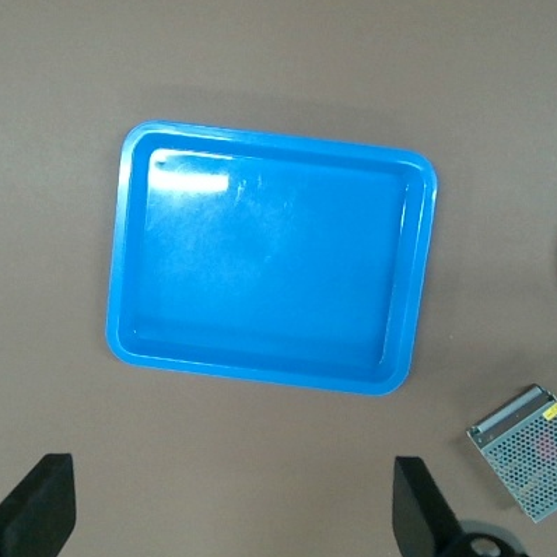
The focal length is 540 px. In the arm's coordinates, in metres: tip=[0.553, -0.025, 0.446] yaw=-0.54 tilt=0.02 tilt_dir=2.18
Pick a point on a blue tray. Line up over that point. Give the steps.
Blue tray: at (270, 275)
Spot straight below the gripper: (265, 303)
Gap right in the image ≈ 0.008 m
Gap up in the image ≈ 0.032 m
Image right, in the arm's axes = (cos(yaw), sin(yaw)) = (cos(-0.54), sin(-0.54)) = (0.858, -0.514)
Image up, in the arm's axes = (-sin(yaw), cos(yaw)) = (0.514, 0.858)
Move = gap right * image right + gap up * image up = 0.008 * (0.858, -0.514) + 0.032 * (0.514, 0.858) = (0.023, 0.023) m
Goal = tip + move = (0.553, -0.025) + (0.023, 0.023) = (0.576, -0.002) m
Distance to move = sqrt(0.023^2 + 0.023^2) = 0.033 m
Lined up to begin with (within 0.02 m)? 0.033 >= 0.02, so no
